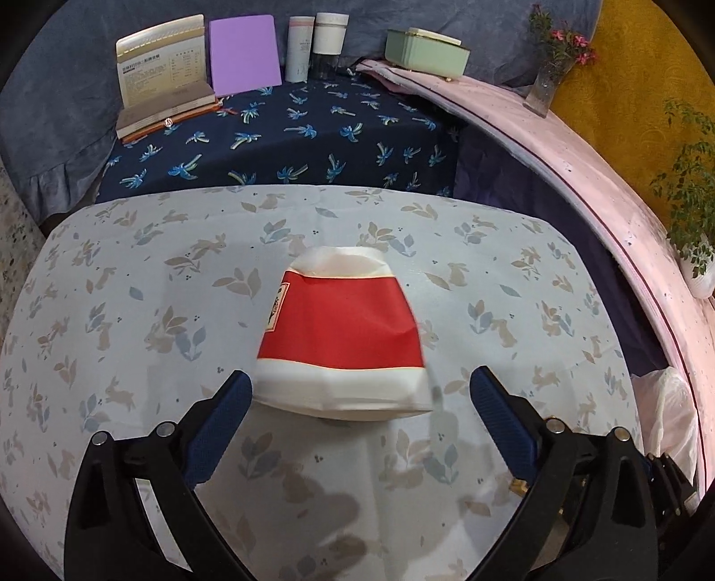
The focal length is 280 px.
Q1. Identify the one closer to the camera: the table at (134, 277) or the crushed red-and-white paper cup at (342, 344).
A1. The crushed red-and-white paper cup.

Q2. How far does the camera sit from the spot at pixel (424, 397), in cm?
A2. About 11.7 cm.

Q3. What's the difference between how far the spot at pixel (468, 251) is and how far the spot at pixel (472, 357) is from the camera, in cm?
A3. About 5.2 cm.

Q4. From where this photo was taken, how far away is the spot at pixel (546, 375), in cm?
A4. About 15.8 cm.

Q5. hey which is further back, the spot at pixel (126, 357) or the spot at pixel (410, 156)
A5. The spot at pixel (410, 156).

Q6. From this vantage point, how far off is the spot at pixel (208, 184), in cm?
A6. About 31.0 cm.

